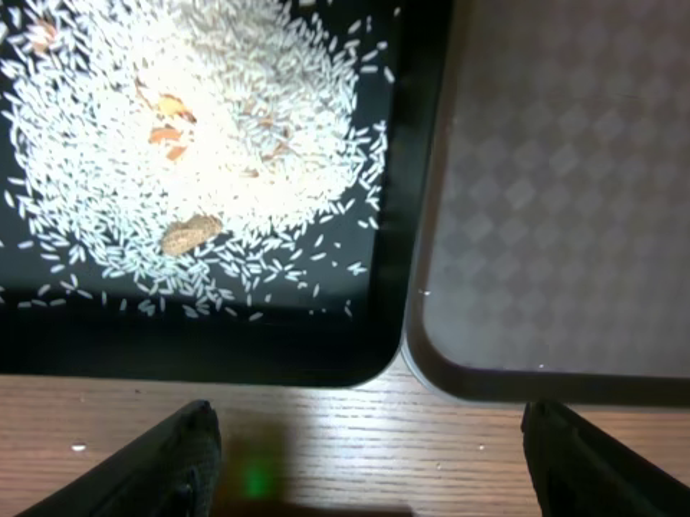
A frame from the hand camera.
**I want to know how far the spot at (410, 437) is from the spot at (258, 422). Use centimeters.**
8.2 cm

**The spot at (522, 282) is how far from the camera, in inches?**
8.9 in

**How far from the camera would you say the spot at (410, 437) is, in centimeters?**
25.3 cm

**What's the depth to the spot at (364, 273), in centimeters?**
22.1 cm

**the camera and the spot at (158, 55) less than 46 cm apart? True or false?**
true

